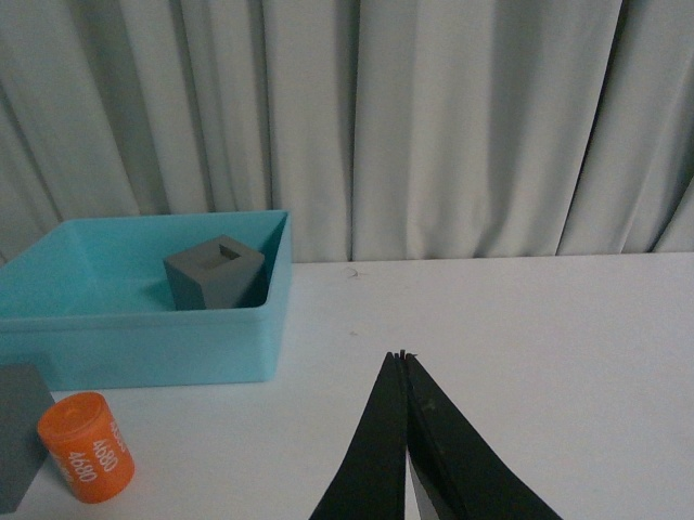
<question>Of the spot at [310, 259] and the cylinder at [88, 446], which is a longer way from the camera?</question>
<answer>the spot at [310, 259]</answer>
<question>Tell me the distance from the camera to the spot at [365, 101].</question>
<answer>21.0 in</answer>
<question>how far the spot at [37, 400] from the cylinder at [88, 446]</question>
<answer>4.0 in</answer>
<question>Can you tell how far the spot at [37, 400] is from the camera?</question>
<answer>15.0 in</answer>
<question>Work out how far the spot at [593, 379] is from the camera's viewpoint.</question>
<answer>17.9 in</answer>
<question>how far is it the spot at [578, 51] to the spot at [365, 101]</question>
<answer>10.1 in</answer>
<question>What distance separates the spot at [662, 108] from the camera?</question>
<answer>21.2 in</answer>
